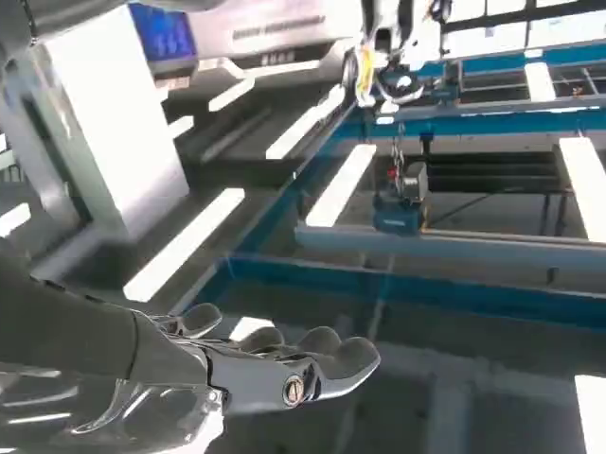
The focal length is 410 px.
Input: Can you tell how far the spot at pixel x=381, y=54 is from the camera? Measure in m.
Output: From the viewpoint of this photo, the spot at pixel x=381, y=54 is 1.86 metres away.
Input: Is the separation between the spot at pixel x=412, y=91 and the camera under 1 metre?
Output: no
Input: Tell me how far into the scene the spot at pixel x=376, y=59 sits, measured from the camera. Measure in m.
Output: The spot at pixel x=376, y=59 lies at roughly 2.03 metres from the camera.
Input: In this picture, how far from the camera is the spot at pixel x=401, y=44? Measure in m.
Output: The distance between the lens and the spot at pixel x=401, y=44 is 1.81 metres.
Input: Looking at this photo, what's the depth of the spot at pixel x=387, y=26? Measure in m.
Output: The distance between the lens and the spot at pixel x=387, y=26 is 1.75 metres.
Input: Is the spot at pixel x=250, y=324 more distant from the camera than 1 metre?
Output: yes
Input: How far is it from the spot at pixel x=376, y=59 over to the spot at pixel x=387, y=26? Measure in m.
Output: The actual distance between the spot at pixel x=376, y=59 and the spot at pixel x=387, y=26 is close to 0.28 metres.
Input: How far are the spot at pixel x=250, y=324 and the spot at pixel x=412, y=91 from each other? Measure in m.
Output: The segment joining the spot at pixel x=250, y=324 and the spot at pixel x=412, y=91 has a length of 1.61 metres.
